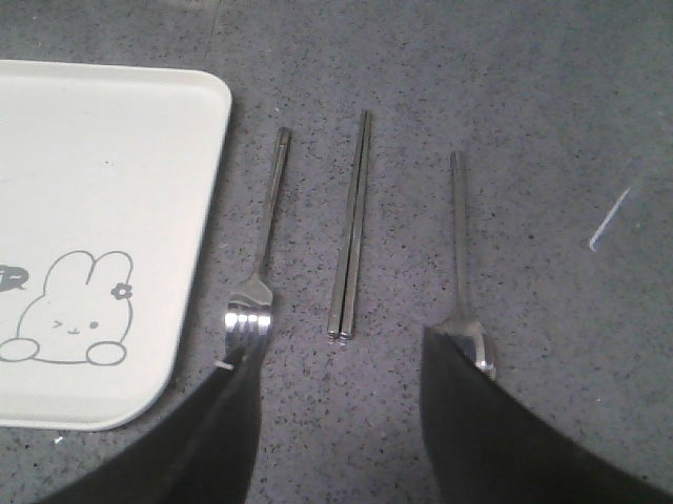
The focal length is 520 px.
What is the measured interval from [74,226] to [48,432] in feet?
0.412

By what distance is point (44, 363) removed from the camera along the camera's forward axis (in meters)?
0.273

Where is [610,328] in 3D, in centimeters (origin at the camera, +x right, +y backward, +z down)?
(15.8, -29.8, 5.0)

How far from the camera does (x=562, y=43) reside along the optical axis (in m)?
0.453

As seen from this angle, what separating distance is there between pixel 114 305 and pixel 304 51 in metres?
0.261

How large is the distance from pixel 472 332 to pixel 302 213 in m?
0.129

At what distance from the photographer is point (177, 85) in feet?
1.309

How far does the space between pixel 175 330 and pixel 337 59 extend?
0.267m

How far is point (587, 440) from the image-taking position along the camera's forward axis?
0.262 metres

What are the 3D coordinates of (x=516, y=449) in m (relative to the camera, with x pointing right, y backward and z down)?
(0.025, -0.072, 0.029)

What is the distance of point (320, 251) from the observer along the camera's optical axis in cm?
32.1

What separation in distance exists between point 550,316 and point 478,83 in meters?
0.208

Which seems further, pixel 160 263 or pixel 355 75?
pixel 355 75

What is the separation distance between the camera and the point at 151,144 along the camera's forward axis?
36.7cm

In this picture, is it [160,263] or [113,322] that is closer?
[113,322]

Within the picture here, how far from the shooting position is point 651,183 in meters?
0.362

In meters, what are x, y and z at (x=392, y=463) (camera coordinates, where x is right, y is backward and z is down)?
(0.029, -0.252, 0.108)

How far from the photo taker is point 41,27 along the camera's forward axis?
1.448 ft

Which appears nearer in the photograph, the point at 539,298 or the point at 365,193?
the point at 539,298

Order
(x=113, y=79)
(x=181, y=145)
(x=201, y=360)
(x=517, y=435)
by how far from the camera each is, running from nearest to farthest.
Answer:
(x=517, y=435)
(x=201, y=360)
(x=181, y=145)
(x=113, y=79)

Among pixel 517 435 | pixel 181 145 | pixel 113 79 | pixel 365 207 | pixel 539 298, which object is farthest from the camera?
pixel 113 79

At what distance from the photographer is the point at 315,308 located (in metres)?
0.298

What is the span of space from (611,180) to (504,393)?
328mm
